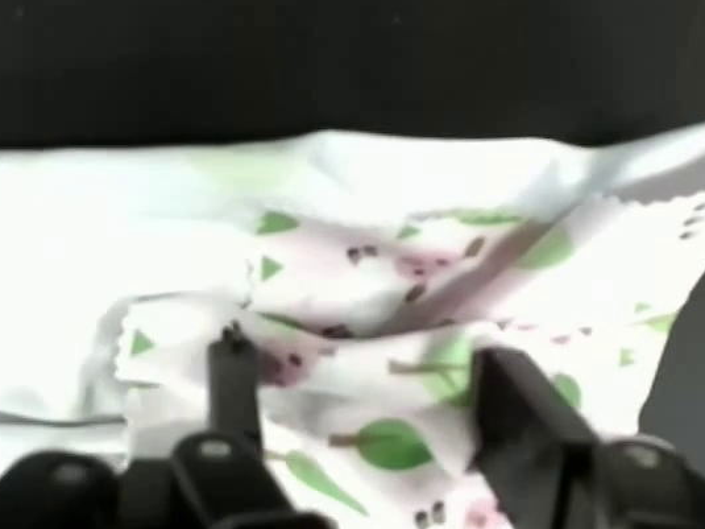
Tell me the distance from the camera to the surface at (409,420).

approx. 18.3 centimetres

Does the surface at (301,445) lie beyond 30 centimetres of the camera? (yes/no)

no

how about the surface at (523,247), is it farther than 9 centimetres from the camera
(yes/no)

yes

